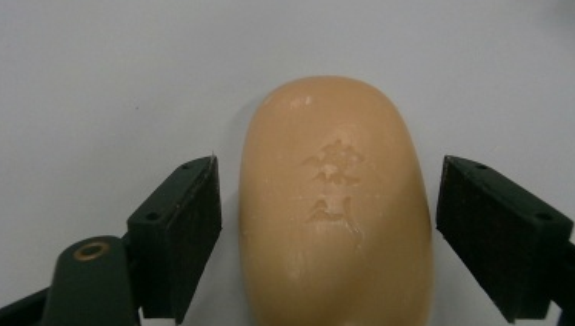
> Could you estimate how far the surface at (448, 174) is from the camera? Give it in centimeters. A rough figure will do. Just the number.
9
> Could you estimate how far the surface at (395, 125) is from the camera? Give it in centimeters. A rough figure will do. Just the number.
11
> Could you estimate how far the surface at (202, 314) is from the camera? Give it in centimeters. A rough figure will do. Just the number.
11
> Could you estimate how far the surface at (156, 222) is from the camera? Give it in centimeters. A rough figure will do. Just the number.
6
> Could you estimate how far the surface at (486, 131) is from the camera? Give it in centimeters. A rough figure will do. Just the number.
13
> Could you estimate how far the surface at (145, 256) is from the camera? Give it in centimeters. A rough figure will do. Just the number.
7
